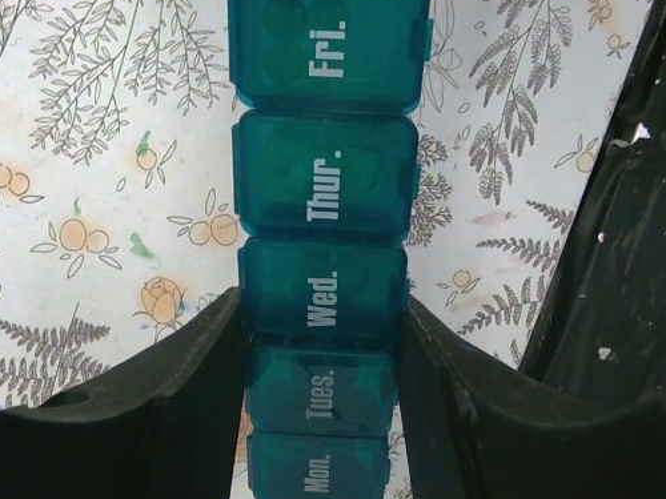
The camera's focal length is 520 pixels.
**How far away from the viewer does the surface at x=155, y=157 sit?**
Depth: 0.208 m.

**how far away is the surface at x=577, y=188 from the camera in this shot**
Estimated at 0.224 m.

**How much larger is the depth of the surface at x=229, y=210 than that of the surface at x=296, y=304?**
About 0.087 m further away.

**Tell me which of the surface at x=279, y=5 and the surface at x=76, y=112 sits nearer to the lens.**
The surface at x=279, y=5 is closer.

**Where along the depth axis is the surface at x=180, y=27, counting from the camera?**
It's 0.204 m away.

